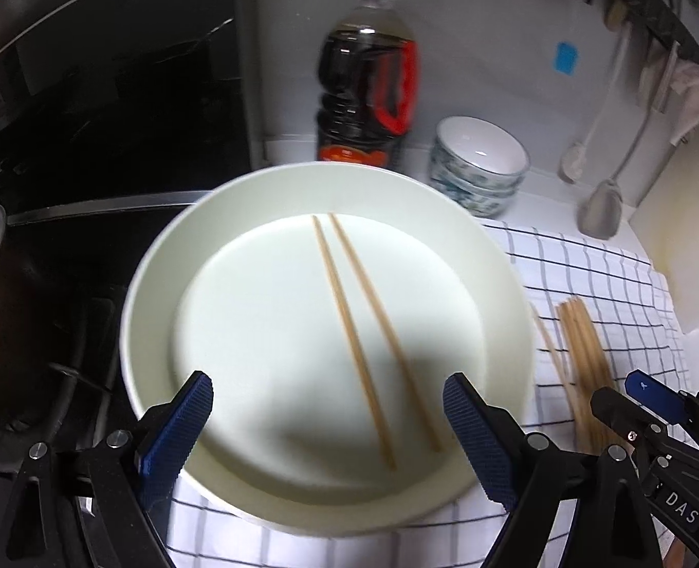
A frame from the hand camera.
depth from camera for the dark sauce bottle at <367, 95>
0.253 m
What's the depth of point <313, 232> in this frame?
0.300 m
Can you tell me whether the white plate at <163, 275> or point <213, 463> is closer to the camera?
point <213, 463>
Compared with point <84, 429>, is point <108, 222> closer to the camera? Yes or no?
no
